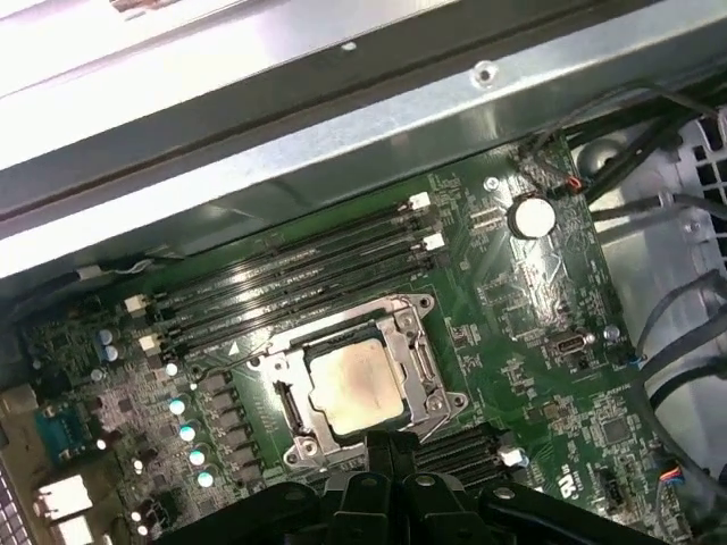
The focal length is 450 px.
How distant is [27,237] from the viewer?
8.5cm

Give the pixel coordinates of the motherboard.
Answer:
(534, 329)

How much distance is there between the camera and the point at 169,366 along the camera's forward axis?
232 millimetres

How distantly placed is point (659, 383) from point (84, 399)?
1.039 ft

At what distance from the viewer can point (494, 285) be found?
0.777 feet

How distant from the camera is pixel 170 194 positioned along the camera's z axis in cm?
8.5

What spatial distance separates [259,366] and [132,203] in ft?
0.546

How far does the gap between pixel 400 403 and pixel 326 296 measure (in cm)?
6.7

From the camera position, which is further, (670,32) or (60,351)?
(60,351)

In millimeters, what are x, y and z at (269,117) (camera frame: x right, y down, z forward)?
(-17, -30, 83)

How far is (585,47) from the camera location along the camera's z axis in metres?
0.083

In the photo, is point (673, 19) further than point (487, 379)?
No

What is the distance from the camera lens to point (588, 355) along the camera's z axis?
239 millimetres

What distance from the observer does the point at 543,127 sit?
0.734 feet

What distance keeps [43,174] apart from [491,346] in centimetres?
20.9

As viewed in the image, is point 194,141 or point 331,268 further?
point 331,268

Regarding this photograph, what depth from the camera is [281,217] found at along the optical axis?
0.224m

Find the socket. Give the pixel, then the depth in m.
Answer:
[360,380], 0.232 m

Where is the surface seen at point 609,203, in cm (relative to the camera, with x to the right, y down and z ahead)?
(13.8, -4.2, 24.8)
